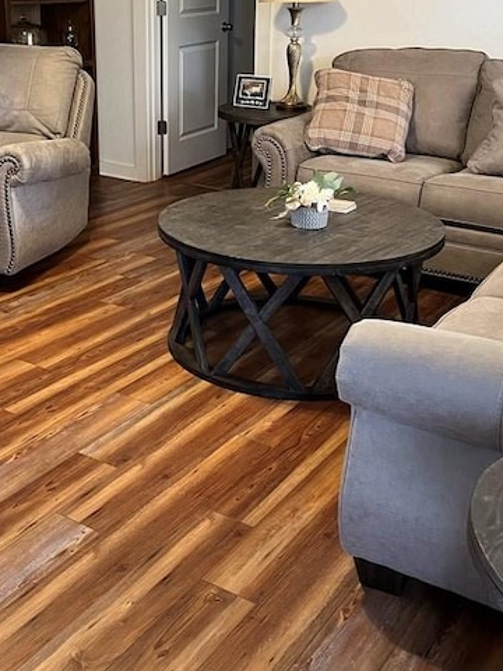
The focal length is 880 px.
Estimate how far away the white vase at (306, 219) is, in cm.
304.7
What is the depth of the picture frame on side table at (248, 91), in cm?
498.8
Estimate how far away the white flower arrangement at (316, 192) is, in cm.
302.0
